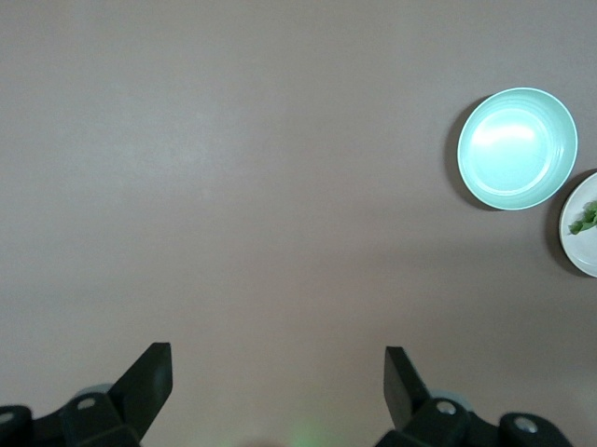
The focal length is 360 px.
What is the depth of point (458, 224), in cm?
63.6
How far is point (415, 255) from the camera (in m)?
0.645
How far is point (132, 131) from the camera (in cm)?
60.9
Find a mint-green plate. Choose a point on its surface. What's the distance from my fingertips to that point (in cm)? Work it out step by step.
Where the fingertips would meet: at (278, 364), depth ~ 16.4 cm
Mint-green plate: at (519, 140), depth ~ 60.7 cm
Ahead = object depth - fingertip depth = 60.7 - 16.4 = 44.3 cm
Right of the fingertips ~ 37.9 cm
Down from the fingertips ~ -21.1 cm
Distance = sqrt(ahead**2 + right**2 + down**2) = sqrt(44.3**2 + 37.9**2 + (-21.1)**2) = 62.0 cm
